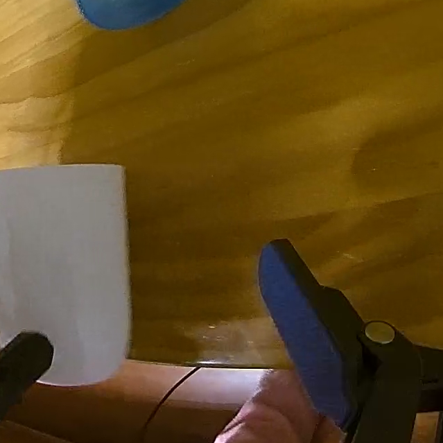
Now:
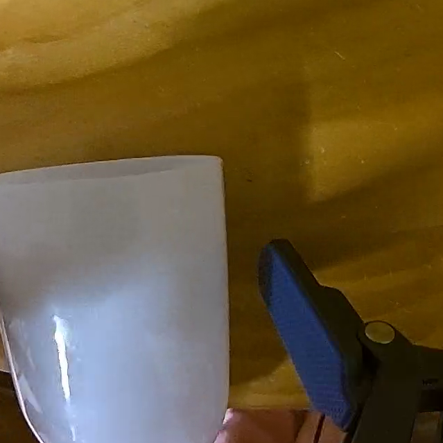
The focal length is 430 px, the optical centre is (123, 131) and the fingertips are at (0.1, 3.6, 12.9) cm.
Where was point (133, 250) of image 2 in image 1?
[75, 237]
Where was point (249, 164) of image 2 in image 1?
[183, 176]
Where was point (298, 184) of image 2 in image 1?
[220, 189]
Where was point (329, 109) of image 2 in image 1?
[242, 133]
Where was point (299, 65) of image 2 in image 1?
[218, 103]
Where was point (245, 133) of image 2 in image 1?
[177, 154]
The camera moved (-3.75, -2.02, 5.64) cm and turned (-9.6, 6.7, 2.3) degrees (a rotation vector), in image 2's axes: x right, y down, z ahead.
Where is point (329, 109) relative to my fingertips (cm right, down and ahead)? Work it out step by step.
Match in image 1: (242, 133)
Lens distortion: too large to triangulate
Depth by eye ≈ 11.0 cm
Right of the camera ≈ 5.7 cm
Down from the camera ≈ -0.6 cm
From the fingertips = (right, down, depth) - fingertips = (5.7, -0.6, 11.0) - (0.1, 3.6, 12.9) = (5.6, -4.2, -1.9) cm
If I closed now, would that point be between the fingertips? no
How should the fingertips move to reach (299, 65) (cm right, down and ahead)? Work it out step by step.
Match in image 1: (218, 103)
Lens distortion: too large to triangulate
Depth by eye ≈ 11.4 cm
Right of the camera ≈ 5.0 cm
Down from the camera ≈ -1.9 cm
From the fingertips = (right, down, depth) - fingertips = (5.0, -1.9, 11.4) - (0.1, 3.6, 12.9) = (4.9, -5.5, -1.5) cm
If I closed now, would that point be between the fingertips? no
